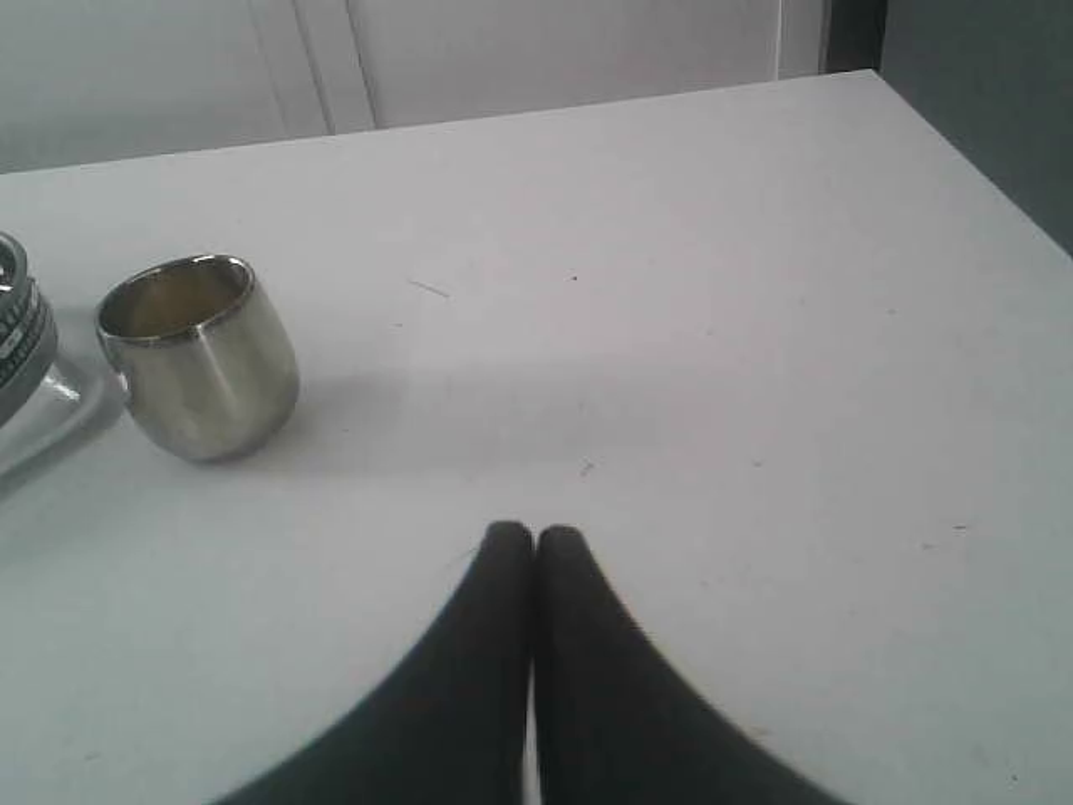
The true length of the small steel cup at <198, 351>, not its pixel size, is 0.095 meters.
